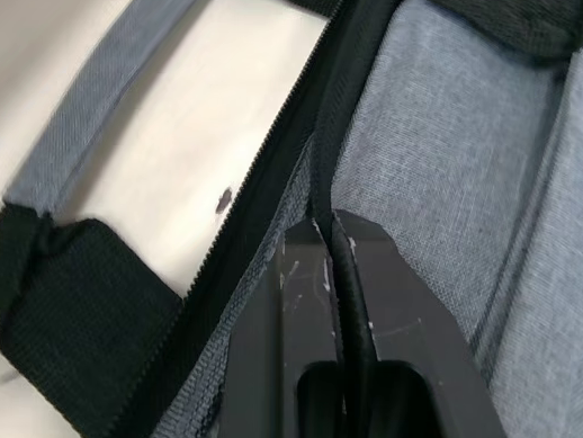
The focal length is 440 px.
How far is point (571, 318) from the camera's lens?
96 millimetres

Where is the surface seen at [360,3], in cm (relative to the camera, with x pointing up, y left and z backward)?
(5.8, -1.9, -11.8)

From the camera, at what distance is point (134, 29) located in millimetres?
122

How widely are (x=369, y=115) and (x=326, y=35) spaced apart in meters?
0.027

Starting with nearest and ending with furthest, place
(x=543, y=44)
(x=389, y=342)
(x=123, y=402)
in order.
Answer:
1. (x=389, y=342)
2. (x=123, y=402)
3. (x=543, y=44)

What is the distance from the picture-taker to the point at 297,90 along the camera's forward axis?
111mm

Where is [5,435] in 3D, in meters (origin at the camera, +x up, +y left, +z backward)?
(-0.047, 0.063, -0.098)

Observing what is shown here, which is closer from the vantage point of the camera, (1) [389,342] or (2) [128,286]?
(1) [389,342]

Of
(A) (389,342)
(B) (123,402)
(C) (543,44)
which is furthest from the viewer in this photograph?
(C) (543,44)

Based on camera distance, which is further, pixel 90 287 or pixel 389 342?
pixel 90 287

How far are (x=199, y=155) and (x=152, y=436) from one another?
0.068 meters

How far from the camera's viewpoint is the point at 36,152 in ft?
0.357

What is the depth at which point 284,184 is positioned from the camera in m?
0.102

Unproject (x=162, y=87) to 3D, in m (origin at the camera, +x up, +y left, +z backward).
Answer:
(0.037, 0.036, -0.124)

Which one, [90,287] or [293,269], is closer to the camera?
[293,269]

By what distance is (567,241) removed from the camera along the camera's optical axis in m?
0.103

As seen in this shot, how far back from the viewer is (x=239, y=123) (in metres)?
0.125

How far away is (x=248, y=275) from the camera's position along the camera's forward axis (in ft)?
0.319

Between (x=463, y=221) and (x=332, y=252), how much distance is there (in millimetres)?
40

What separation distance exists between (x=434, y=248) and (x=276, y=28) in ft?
0.272

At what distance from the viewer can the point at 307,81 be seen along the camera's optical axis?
0.112 m
